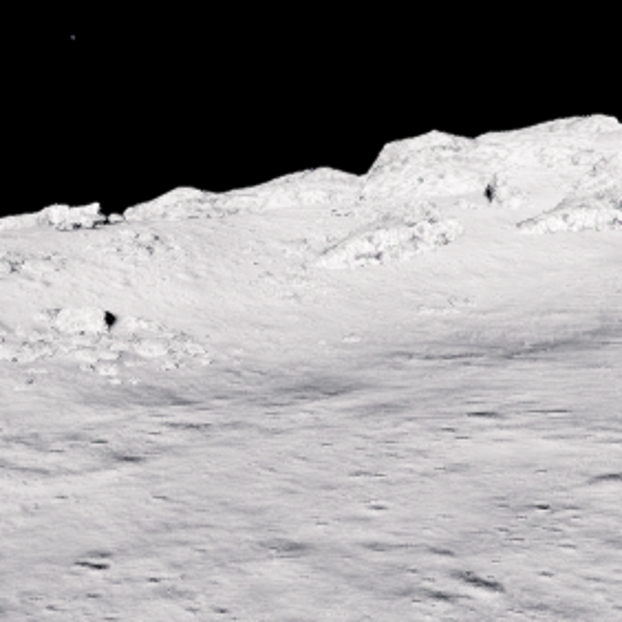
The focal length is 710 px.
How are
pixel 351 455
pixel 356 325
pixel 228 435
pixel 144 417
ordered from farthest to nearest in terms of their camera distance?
pixel 356 325, pixel 144 417, pixel 228 435, pixel 351 455

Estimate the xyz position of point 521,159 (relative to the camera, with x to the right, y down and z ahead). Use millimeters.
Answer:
(18746, -13169, 68117)

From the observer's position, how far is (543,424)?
853 inches

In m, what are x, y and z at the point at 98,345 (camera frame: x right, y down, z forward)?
(-10.13, 1.70, 32.75)

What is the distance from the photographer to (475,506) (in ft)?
54.7

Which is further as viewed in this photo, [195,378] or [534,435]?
[195,378]

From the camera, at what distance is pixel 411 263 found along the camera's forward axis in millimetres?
49117

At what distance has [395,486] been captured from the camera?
59.0 ft

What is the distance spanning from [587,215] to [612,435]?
36.2 metres

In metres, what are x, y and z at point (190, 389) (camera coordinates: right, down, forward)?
(-5.06, 3.34, 28.92)

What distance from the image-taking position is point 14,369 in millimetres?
29908

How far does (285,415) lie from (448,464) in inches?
286

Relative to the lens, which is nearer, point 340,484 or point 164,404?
point 340,484

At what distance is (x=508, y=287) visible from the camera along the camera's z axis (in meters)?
45.0

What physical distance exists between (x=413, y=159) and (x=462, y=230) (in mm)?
17598

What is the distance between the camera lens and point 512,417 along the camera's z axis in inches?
886

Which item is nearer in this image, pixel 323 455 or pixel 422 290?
pixel 323 455

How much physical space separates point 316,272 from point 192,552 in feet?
109

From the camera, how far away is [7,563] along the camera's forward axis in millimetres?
14675

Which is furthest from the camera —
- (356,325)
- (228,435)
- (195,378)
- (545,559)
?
(356,325)

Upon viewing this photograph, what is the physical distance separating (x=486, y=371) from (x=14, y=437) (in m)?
18.4

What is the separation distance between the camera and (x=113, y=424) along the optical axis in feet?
81.5

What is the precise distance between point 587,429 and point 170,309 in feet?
80.1
